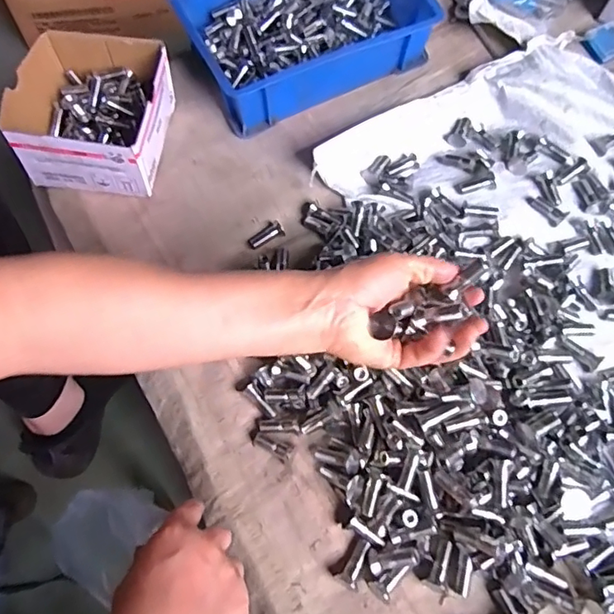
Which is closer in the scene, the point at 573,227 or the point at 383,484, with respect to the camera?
the point at 383,484

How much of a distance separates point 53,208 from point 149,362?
0.329 m

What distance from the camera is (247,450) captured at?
0.456 metres

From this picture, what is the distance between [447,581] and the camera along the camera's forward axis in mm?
419

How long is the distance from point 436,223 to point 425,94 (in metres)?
0.180

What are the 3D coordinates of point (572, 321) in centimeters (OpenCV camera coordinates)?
(23.9, 1.2, 50.1)

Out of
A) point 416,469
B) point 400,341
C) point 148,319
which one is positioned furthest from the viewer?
point 416,469

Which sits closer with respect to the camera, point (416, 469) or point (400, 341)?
point (400, 341)

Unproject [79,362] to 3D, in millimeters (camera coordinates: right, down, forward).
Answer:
(-143, 35, 331)

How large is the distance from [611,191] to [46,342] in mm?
556

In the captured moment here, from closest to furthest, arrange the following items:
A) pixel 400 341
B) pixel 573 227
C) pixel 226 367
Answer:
1. pixel 400 341
2. pixel 226 367
3. pixel 573 227

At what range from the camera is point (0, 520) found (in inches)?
21.02

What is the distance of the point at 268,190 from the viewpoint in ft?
1.852

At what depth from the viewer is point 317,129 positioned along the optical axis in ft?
1.974

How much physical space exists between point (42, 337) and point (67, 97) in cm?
35.6

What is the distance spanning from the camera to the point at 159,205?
56.3 centimetres

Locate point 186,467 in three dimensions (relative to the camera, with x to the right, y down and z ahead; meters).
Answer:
(-0.104, 0.137, 0.463)

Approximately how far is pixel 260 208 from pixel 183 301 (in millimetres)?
245

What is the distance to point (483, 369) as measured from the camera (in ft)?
1.559

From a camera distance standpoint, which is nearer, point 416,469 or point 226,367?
point 416,469

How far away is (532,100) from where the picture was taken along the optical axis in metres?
0.609

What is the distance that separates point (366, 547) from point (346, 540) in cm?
1.6

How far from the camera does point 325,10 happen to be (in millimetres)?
591
